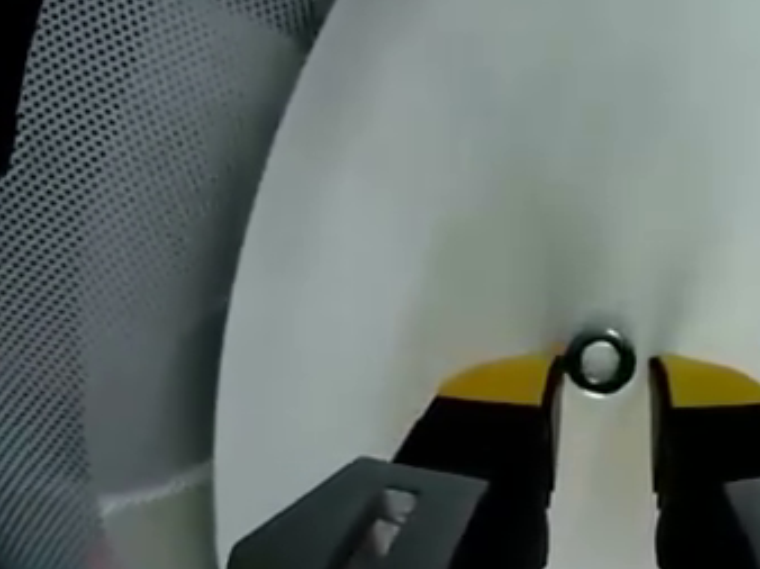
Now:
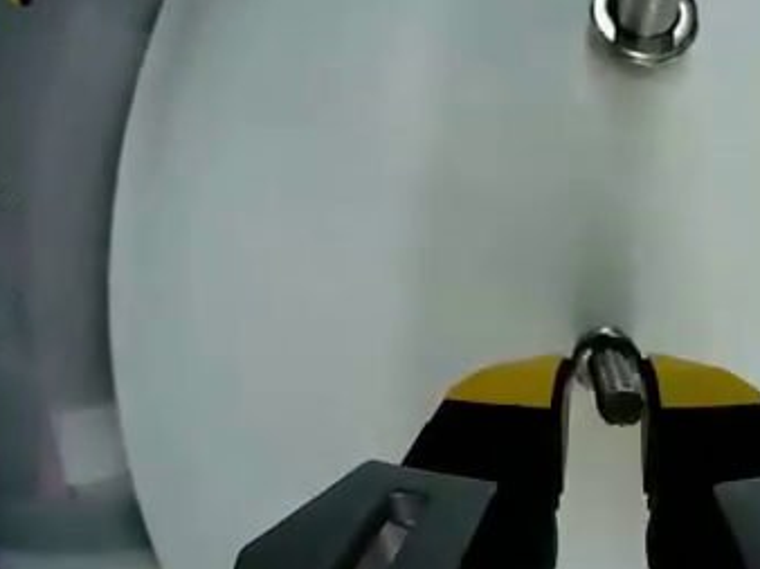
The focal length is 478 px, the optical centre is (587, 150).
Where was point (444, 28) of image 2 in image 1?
out of view
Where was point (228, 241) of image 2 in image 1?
hidden
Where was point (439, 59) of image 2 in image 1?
out of view
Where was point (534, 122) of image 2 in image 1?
out of view
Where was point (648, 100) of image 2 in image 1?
out of view
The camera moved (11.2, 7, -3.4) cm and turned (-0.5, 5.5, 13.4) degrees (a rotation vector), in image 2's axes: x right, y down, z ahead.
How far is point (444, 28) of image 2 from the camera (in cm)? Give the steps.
In image 1: out of view, so can't triangulate
Depth ≈ 16.7 cm
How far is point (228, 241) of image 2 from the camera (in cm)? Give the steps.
In image 1: hidden, so can't triangulate
Depth ≈ 14.3 cm
